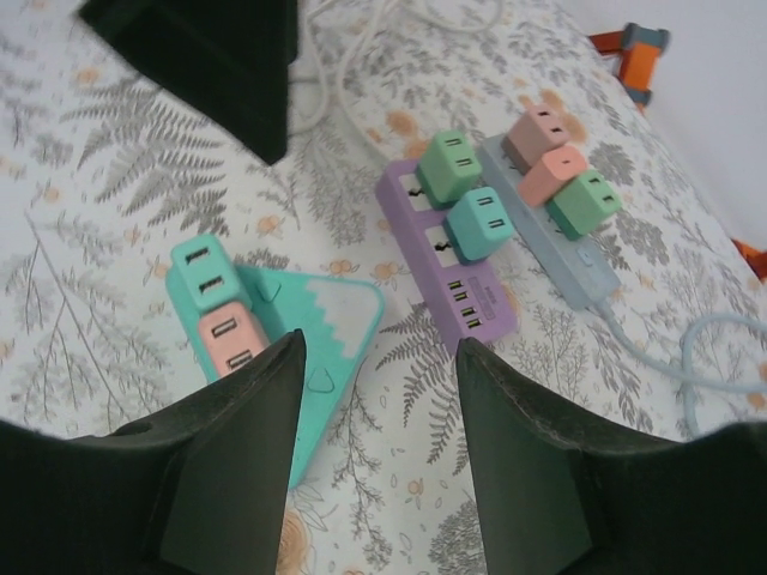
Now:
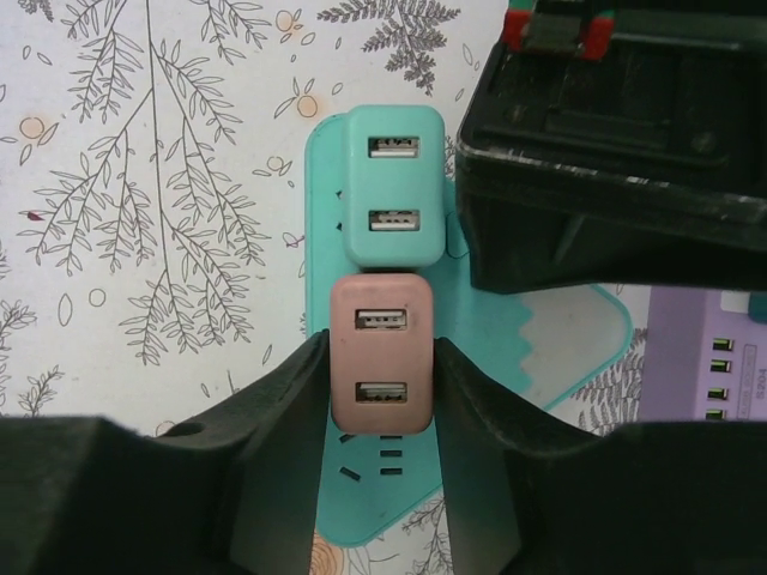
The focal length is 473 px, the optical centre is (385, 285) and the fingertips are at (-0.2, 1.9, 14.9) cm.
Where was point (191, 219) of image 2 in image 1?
[115, 359]
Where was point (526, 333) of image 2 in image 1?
[327, 320]
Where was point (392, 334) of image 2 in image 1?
[232, 331]
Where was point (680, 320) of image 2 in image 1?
[428, 283]
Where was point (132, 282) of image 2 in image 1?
[91, 409]
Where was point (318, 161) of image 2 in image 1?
[175, 290]
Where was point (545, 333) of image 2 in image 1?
[337, 315]
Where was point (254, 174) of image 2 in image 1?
[144, 318]
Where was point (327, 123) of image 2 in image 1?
[171, 270]
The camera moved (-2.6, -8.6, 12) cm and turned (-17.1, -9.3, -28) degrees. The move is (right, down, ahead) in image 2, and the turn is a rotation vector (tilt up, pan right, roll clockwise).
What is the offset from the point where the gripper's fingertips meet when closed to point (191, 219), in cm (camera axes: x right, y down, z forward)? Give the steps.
In image 1: (115, 359)
Lens distortion: small
With the camera's turn undone = (115, 359) rotated by (17.1, 9.3, 28) degrees = (230, 109)
Shift in y = 109 - 219 = -110 px
Pixels from centre = 109 - 285 = -176 px
Depth = (focal length × move down - pixels from centre × move ahead) / shift = (473 × (-8.6) - (-176) × 12) / (-110) = (-4067.8 - (-2112)) / (-110) = -1955.8 / (-110) = 17.8 cm
Right of the camera = (x - centre x) × depth / focal length = (191 - 385) × 17.8 / 473 = -7.3 cm
Down from the camera = (y - centre y) × depth / focal length = (219 - 285) × 17.8 / 473 = -2.5 cm
From the fingertips = (right, down, depth) - fingertips = (-7.3, -2.5, 17.8) - (-0.2, 1.9, 14.9) = (-7.1, -4.4, 2.9) cm
Would closing now pinch that exact spot? no
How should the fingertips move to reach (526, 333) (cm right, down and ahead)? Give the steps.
In image 1: (327, 320)
Lens distortion: small
With the camera's turn undone = (327, 320) rotated by (17.1, 9.3, 28) degrees = (426, 169)
Shift in y = 169 - 333 = -164 px
Pixels from centre = 169 - 285 = -116 px
Depth = (focal length × move down - pixels from centre × move ahead) / shift = (473 × (-8.6) - (-116) × 12) / (-164) = (-4067.8 - (-1392)) / (-164) = -2675.8 / (-164) = 16.3 cm
Right of the camera = (x - centre x) × depth / focal length = (526 - 385) × 16.3 / 473 = 4.9 cm
Down from the camera = (y - centre y) × depth / focal length = (333 - 285) × 16.3 / 473 = 1.7 cm
From the fingertips = (right, down, depth) - fingertips = (4.9, 1.7, 16.3) - (-0.2, 1.9, 14.9) = (5.1, -0.2, 1.4) cm
Would closing now pinch that exact spot? no
